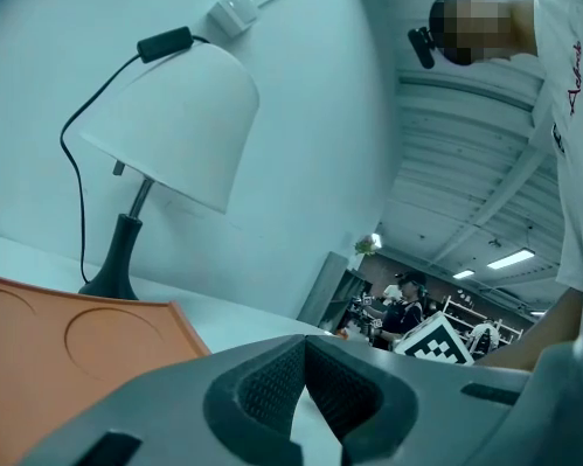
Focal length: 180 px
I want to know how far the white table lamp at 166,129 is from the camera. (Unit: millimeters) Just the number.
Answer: 132
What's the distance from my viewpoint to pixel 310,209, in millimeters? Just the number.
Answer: 734
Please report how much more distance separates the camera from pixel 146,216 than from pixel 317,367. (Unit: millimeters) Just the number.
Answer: 220
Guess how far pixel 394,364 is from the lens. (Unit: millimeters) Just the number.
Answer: 55
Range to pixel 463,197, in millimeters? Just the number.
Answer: 1794
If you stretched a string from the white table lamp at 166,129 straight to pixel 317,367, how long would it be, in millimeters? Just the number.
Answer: 218
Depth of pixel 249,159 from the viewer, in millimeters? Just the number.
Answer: 446
